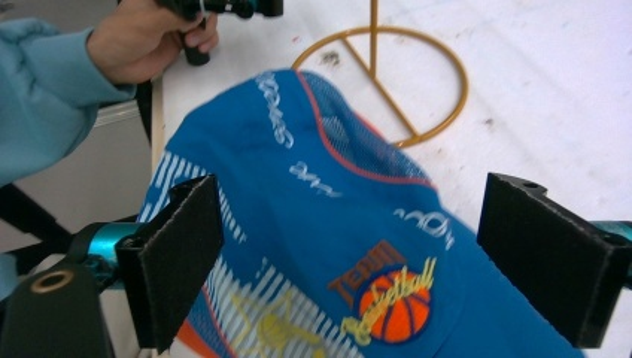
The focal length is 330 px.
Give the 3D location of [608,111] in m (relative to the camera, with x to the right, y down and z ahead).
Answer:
(0.221, -0.051, 0.242)

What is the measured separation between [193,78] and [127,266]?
30.7cm

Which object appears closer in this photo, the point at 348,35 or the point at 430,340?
the point at 430,340

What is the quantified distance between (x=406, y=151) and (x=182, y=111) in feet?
0.678

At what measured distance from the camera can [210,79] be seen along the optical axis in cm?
32.6

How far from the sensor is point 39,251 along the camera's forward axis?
48.8 centimetres

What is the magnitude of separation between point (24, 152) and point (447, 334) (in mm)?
401

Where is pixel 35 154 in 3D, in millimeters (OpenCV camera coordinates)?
(-281, -24, 322)

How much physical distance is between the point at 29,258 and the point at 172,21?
1.438ft

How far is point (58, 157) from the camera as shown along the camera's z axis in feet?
1.099

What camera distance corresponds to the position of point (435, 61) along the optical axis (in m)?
0.299

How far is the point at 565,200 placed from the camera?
0.207 meters

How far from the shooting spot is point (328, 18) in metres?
0.361

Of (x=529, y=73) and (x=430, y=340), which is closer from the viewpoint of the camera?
(x=430, y=340)

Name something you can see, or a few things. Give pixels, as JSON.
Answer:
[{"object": "cap", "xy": [321, 217]}]

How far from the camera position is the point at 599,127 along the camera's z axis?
0.235 meters

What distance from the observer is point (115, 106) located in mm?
1248

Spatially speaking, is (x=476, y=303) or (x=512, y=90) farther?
(x=512, y=90)
